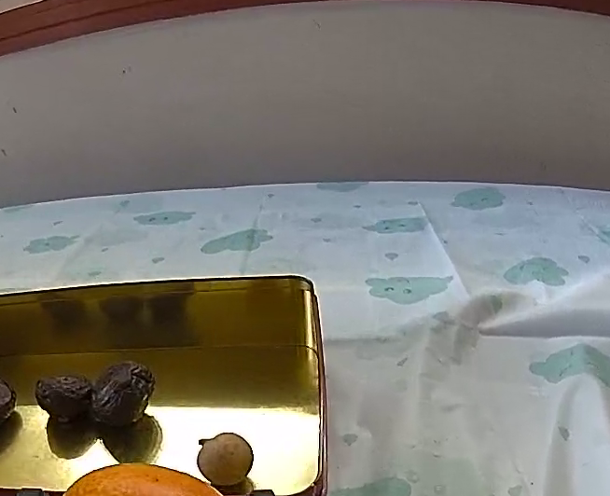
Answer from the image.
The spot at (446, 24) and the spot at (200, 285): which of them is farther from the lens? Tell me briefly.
The spot at (446, 24) is the farther one.
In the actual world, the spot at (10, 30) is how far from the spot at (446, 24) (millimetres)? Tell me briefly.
Approximately 605 millimetres.
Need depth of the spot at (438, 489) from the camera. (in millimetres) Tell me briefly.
The depth is 241 millimetres.
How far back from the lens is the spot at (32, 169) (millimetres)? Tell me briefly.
Its depth is about 817 millimetres.
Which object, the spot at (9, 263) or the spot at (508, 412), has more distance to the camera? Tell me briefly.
The farther one is the spot at (9, 263).
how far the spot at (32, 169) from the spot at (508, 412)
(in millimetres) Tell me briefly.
My estimate is 776 millimetres.
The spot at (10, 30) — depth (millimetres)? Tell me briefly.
It's about 732 millimetres away.
